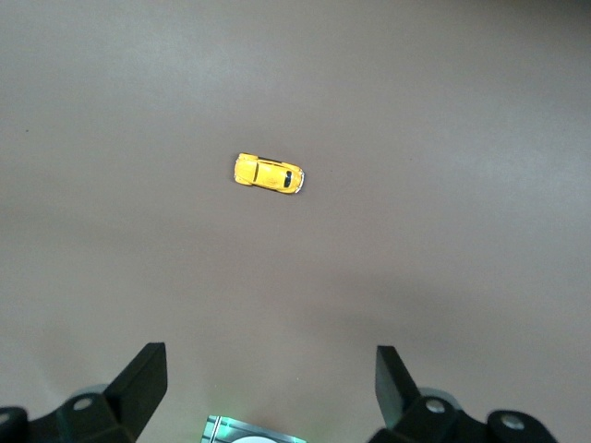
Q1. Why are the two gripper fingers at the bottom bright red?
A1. The gripper fingers are actually black, not red.

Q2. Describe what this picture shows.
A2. A small yellow toy car sits on a plain greyish surface, with two black gripper fingers and part of a teal-green object at the bottom edge.

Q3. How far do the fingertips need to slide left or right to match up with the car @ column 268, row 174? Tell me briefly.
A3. Roughly 30 mm to the left.

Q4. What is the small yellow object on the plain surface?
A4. It is a small yellow car that looks like a toy.

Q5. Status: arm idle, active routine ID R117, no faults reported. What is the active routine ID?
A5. R117

